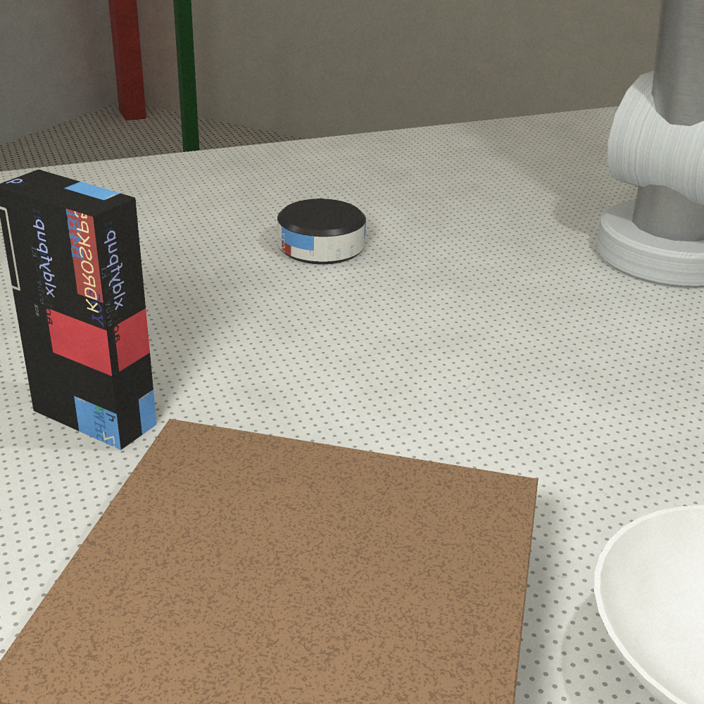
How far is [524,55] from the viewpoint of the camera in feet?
10.246

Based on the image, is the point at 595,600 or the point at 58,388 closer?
the point at 595,600

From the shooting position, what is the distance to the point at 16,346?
0.759m

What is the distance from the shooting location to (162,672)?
431 mm

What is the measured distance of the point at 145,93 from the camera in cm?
395.3

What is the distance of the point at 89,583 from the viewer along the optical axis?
0.477m

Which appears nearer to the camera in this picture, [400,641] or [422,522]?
[400,641]

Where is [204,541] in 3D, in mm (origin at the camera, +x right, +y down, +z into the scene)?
(-78, 100, 505)

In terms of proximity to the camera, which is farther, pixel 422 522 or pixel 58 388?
pixel 58 388

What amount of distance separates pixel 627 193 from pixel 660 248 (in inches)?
8.98

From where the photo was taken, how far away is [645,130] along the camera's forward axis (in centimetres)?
85.2

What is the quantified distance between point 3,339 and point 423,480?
1.293ft

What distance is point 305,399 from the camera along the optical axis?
0.705 m

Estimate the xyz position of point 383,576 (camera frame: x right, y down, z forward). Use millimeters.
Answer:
(16, 114, 486)

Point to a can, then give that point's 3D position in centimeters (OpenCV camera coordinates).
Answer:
(321, 231), at (-2.8, -11.1, 88.3)

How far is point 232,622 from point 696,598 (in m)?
0.262

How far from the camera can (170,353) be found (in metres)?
0.756

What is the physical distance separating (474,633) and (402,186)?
0.701 meters
